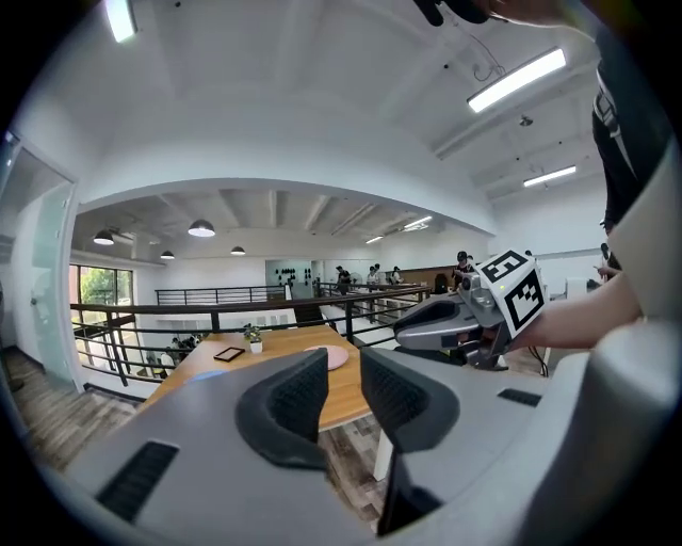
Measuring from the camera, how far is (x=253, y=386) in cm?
6.0

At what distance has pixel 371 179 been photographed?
1.763m

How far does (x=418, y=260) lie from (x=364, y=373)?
20.259 feet

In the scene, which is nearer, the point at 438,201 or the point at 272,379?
the point at 272,379

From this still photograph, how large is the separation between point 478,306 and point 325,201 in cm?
480.3

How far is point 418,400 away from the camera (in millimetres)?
61

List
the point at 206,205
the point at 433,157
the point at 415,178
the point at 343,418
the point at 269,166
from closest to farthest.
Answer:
the point at 343,418, the point at 269,166, the point at 415,178, the point at 433,157, the point at 206,205

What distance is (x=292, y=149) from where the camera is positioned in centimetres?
140.9

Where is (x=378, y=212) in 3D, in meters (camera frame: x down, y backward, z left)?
(-2.026, -5.155, -1.216)

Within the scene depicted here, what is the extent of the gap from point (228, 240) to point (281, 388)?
22.253 feet

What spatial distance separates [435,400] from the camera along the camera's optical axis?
53 millimetres

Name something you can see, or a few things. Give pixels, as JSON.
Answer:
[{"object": "pink plate", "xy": [330, 357]}]

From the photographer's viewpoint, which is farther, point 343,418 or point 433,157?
point 433,157

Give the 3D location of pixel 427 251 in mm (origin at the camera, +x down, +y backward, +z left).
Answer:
(-772, -5297, -3022)

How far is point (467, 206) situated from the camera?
2736mm

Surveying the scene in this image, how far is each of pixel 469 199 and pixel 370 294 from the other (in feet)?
10.737

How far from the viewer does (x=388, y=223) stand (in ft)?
18.896

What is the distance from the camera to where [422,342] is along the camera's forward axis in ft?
0.541
